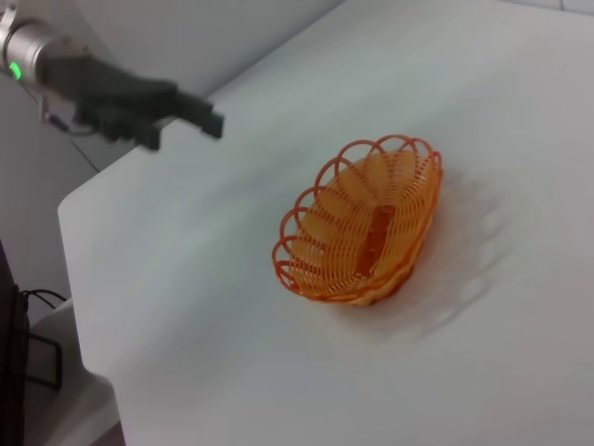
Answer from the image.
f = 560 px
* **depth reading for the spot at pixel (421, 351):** 376 mm.
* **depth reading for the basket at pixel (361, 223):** 479 mm.
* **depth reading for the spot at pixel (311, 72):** 767 mm.
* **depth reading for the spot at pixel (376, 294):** 410 mm.
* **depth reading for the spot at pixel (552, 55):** 547 mm.
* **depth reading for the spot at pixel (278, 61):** 848 mm.
